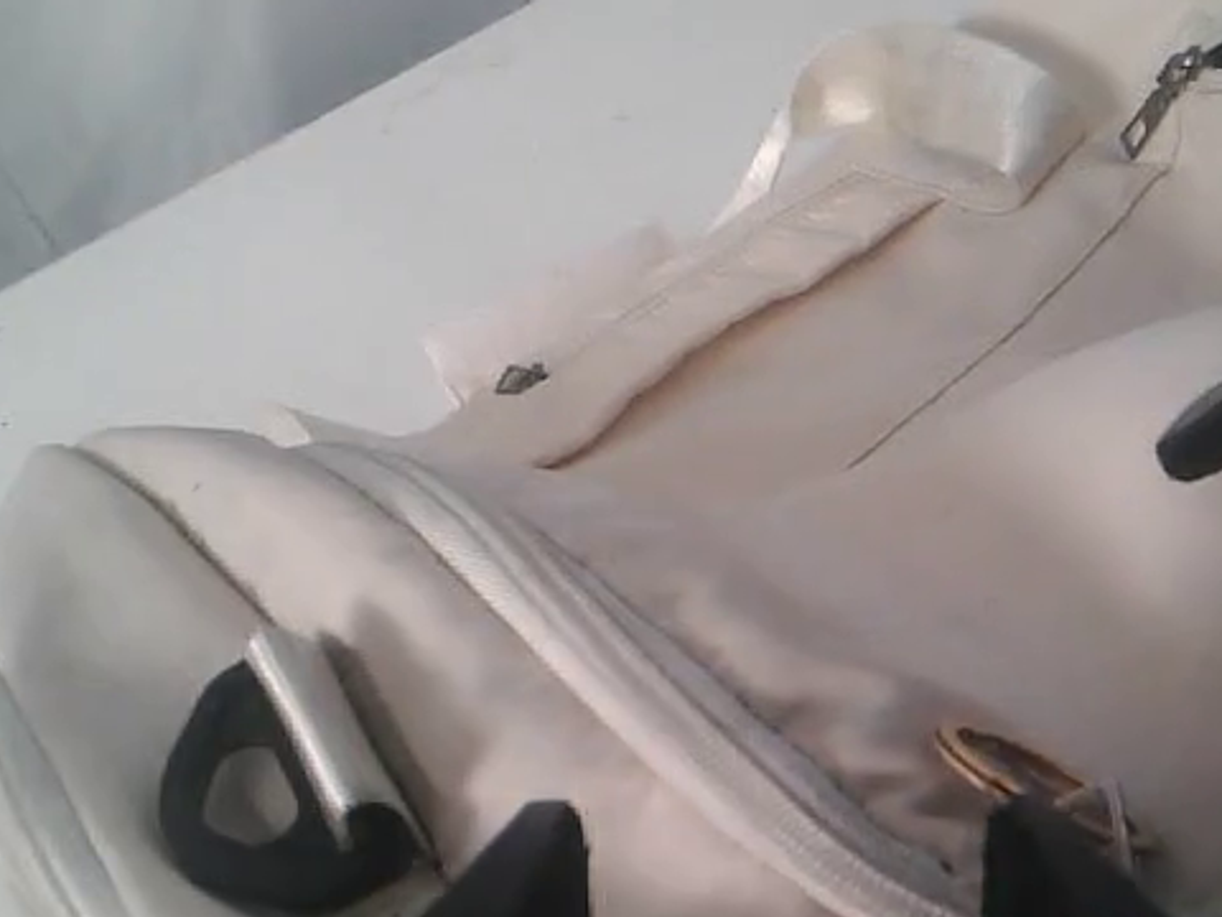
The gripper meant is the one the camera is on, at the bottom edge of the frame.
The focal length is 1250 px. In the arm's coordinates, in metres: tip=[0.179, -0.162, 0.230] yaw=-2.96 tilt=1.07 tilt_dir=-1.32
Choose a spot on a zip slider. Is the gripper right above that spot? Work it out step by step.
Zip slider: pixel (1185, 64)
Where the gripper would land: below the picture
Error right in the picture ≈ 0.118 m
Error up in the picture ≈ 0.324 m
Picture right, in the arm's axes = (cos(yaw), sin(yaw)) = (cos(-2.96), sin(-2.96)) = (-0.984, -0.181)
Picture up, in the arm's axes = (-sin(yaw), cos(yaw)) = (0.181, -0.984)
Move = error right × picture right + error up × picture up = 0.118 × (-0.984, -0.181) + 0.324 × (0.181, -0.984) = (-0.057, -0.340) m
Goal = tip + move = (0.179, -0.162) + (-0.057, -0.340) = (0.122, -0.502) m
Length of the move = √((-0.057)² + (-0.340)²) = 0.345 m
Lined up (within 0.02 m)? 0.345 ≥ 0.02, so no
